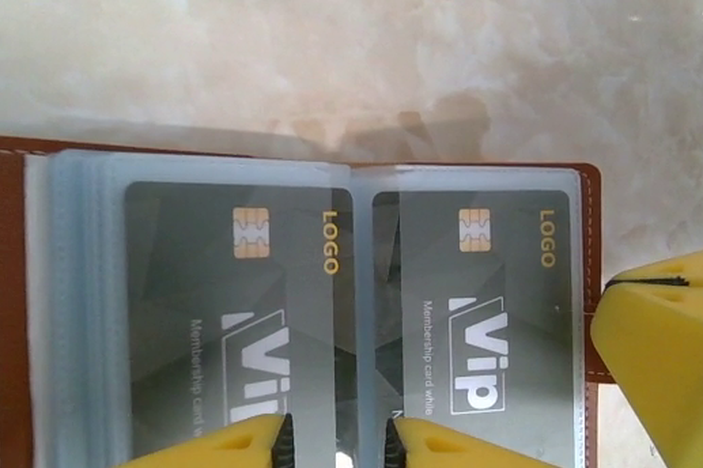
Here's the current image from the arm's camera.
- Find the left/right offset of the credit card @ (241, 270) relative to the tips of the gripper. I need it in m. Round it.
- Maybe 0.02 m left.
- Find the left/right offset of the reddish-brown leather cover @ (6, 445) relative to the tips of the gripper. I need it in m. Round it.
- Maybe 0.06 m left.
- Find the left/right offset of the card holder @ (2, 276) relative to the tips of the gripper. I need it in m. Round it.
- Maybe 0.06 m left.
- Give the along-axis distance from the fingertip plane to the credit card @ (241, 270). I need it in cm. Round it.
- The credit card @ (241, 270): 3 cm.
